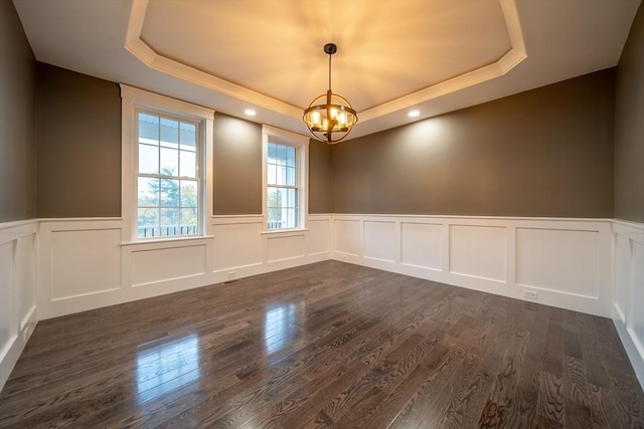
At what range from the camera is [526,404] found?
1471 millimetres

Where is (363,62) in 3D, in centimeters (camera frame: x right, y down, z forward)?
(46, -167, 278)

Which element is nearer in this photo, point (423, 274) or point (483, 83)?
point (483, 83)

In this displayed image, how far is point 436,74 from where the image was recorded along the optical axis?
301 centimetres

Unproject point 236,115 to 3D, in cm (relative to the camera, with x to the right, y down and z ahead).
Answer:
(-130, -153, 389)

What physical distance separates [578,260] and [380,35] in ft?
10.4

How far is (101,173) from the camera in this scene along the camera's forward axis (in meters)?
2.87

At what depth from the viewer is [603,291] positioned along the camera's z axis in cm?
263

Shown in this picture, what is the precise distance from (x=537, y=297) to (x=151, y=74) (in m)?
5.08

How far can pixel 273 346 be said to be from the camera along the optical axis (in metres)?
2.07

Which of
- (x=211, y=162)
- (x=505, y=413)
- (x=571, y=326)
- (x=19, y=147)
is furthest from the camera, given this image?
(x=211, y=162)

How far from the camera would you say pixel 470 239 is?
3564mm

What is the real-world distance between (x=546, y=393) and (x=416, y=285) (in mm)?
2094

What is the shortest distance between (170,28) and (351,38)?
5.39 ft

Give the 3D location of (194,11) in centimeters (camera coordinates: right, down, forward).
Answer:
(-105, -167, 208)

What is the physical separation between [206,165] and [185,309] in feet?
6.43

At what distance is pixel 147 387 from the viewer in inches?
62.5

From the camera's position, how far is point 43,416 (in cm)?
136

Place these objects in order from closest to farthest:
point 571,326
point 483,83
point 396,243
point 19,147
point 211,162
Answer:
1. point 19,147
2. point 571,326
3. point 483,83
4. point 211,162
5. point 396,243

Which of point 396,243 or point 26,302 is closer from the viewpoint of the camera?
point 26,302

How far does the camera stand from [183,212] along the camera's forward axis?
359 cm

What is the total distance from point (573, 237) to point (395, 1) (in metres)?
3.04

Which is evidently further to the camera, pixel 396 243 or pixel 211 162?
pixel 396 243
